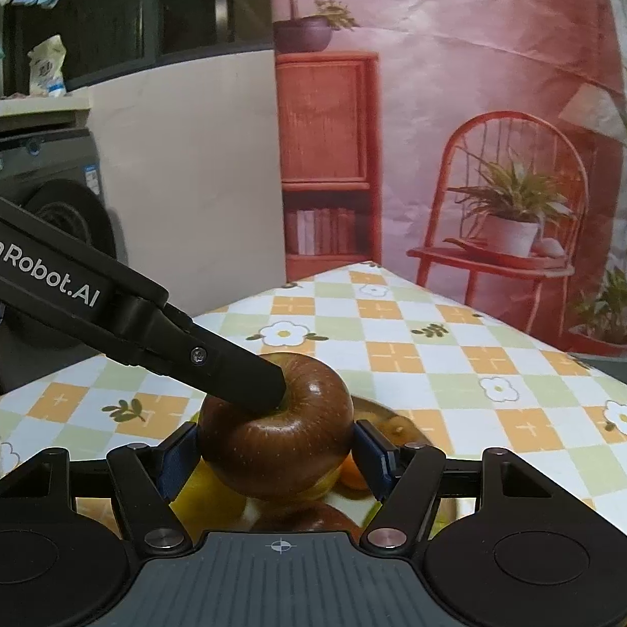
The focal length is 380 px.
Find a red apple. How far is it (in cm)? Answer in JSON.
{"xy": [272, 456], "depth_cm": 11.4}
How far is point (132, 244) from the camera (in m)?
1.19
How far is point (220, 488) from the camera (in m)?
0.18
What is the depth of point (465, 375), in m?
0.34
